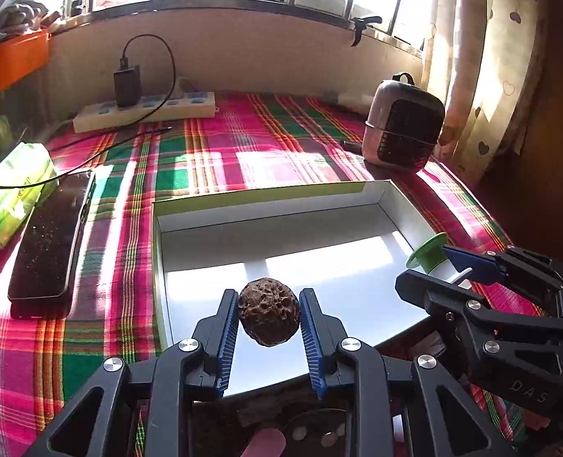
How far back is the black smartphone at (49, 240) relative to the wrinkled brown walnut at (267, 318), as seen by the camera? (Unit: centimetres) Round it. 6 centimetres.
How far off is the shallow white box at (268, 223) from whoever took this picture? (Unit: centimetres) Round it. 23 centimetres.
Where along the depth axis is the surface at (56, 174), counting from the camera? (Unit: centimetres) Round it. 22 centimetres.
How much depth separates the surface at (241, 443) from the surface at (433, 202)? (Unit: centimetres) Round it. 22 centimetres.
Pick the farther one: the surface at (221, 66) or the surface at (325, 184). The surface at (221, 66).
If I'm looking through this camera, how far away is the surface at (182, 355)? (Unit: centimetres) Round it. 7 centimetres.
